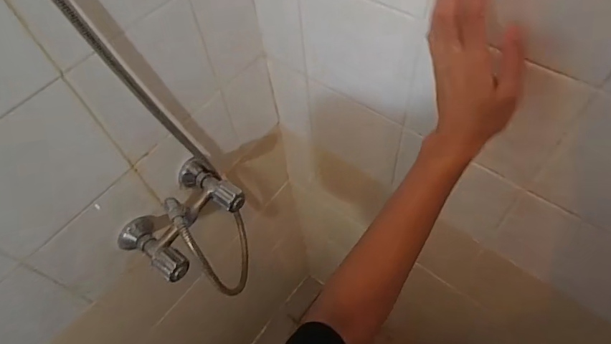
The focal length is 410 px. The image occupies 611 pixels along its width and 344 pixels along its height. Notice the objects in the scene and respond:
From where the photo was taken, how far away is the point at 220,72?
71.8 centimetres

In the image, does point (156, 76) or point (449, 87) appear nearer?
point (449, 87)

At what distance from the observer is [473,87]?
40.7 cm

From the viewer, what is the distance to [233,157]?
872 mm

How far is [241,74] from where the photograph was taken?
2.519 feet

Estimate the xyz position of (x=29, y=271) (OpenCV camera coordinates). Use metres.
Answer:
(-0.409, 0.147, 0.607)

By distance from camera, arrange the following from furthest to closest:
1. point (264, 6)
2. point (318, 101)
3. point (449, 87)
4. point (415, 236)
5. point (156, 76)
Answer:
1. point (318, 101)
2. point (264, 6)
3. point (156, 76)
4. point (415, 236)
5. point (449, 87)

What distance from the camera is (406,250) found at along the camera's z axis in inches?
18.59

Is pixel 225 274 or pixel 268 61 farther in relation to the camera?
pixel 225 274

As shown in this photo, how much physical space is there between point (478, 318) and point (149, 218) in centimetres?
133.4

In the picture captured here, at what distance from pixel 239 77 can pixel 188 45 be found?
15.6 centimetres

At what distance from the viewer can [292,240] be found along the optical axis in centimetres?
138.1

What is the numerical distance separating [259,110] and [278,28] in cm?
21.2

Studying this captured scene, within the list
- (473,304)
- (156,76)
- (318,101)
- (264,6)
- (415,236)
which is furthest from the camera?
(473,304)

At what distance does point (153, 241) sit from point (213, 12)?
1.304 feet

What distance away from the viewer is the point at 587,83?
0.42 meters

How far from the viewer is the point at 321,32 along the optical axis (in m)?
0.64

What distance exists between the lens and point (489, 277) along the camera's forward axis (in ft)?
5.07

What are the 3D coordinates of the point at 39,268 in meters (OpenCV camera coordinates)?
(-0.403, 0.146, 0.620)

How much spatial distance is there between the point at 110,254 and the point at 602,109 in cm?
76.2

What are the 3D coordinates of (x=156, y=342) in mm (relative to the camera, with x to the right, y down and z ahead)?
(-365, 418, 1004)

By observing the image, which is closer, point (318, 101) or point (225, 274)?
point (318, 101)

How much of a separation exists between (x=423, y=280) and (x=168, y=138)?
126.6cm
